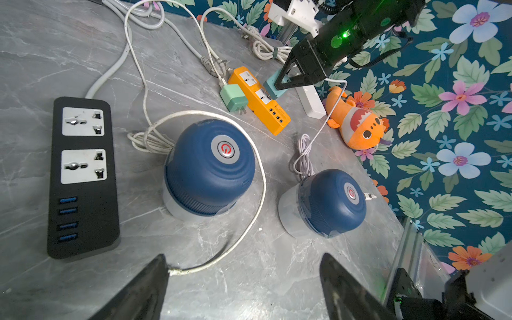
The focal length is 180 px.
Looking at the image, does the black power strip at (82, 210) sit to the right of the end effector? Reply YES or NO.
NO
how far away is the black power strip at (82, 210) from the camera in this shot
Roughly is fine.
~6 inches
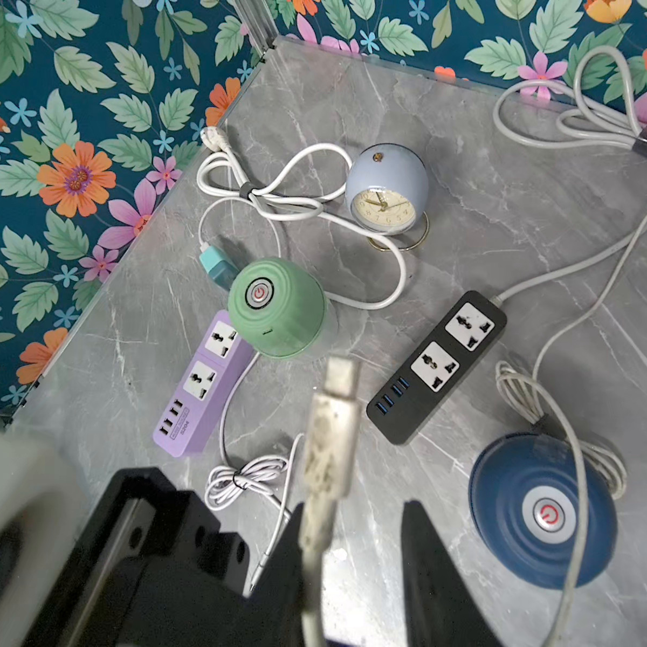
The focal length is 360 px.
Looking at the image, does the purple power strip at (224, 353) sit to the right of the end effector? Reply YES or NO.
NO
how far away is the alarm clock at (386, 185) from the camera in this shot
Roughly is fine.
~14 inches
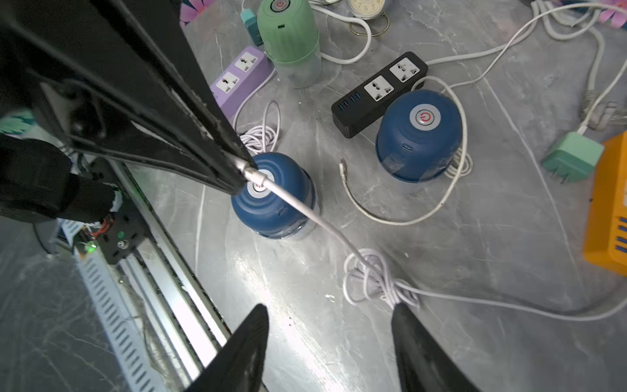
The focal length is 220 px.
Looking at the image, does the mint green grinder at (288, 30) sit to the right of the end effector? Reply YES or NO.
NO
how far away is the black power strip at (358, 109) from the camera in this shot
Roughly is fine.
~13 inches
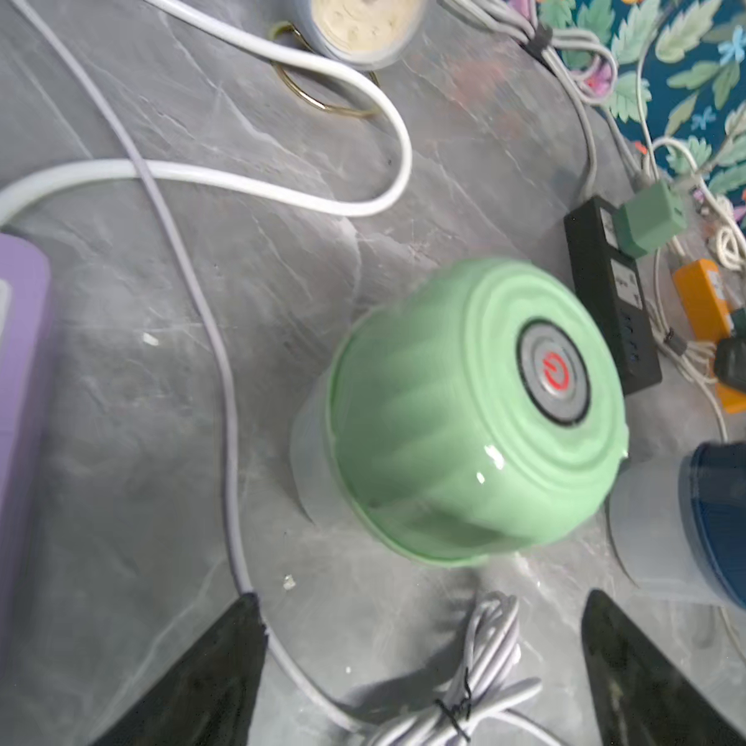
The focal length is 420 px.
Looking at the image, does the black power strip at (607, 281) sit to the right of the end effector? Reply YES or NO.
YES
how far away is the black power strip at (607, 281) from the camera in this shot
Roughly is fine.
~13 inches
